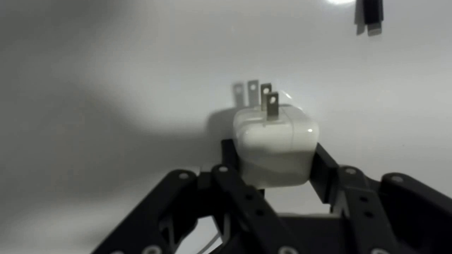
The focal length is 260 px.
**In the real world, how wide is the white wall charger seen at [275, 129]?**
approximately 0.047 m

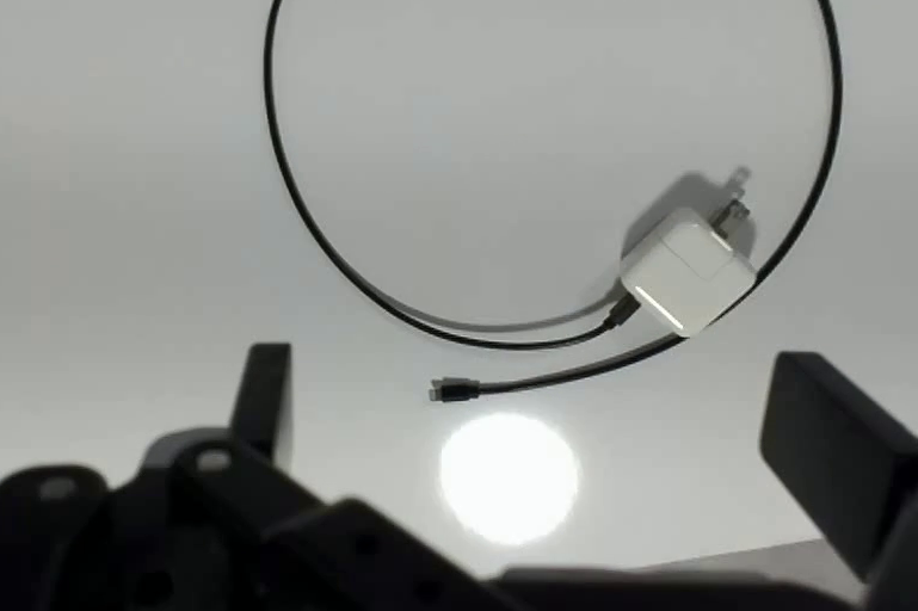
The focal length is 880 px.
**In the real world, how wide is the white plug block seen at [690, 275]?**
approximately 0.048 m

